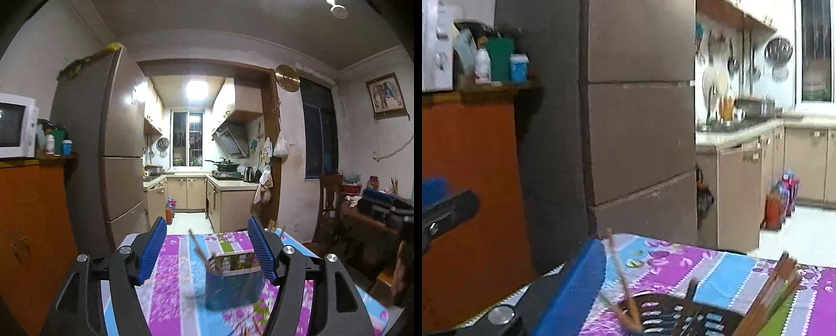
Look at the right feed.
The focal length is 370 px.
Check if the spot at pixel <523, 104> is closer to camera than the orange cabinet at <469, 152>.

No.

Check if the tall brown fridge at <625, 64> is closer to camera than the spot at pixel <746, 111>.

Yes.

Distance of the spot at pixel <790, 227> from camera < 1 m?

No.

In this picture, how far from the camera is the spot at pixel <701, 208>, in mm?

1936

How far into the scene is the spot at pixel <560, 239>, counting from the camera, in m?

1.216

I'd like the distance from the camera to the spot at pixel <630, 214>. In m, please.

1.178

